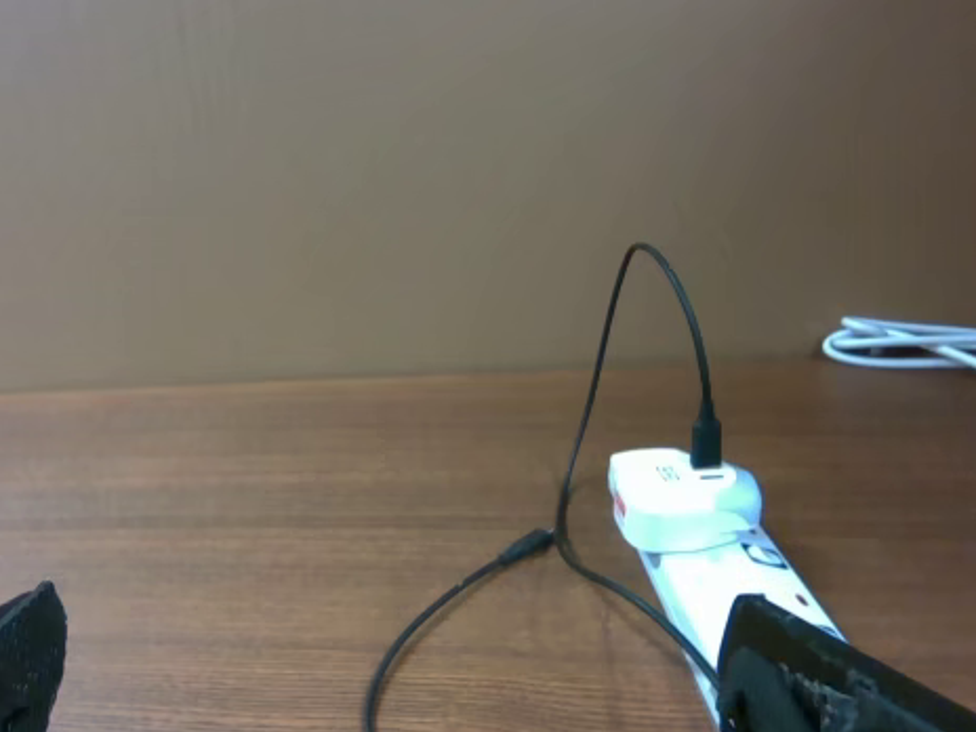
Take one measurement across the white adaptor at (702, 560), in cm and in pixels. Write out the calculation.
True size ≈ 6.5 cm
Opposite edges: (654, 588), (760, 528)
Apparent size = √((760 − 654)² + (588 − 528)²) = 122 px
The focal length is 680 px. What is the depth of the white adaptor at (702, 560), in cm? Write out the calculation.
Distance = focal length × true size / apparent size = 680 × 6.5 / 122 = 36.2 cm
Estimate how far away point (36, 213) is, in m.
0.61
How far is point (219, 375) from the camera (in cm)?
66.5
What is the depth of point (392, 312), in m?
0.62
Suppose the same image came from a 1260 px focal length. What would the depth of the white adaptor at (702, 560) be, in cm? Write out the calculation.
Distance = focal length × true size / apparent size = 1260 × 6.5 / 122 = 67.1 cm
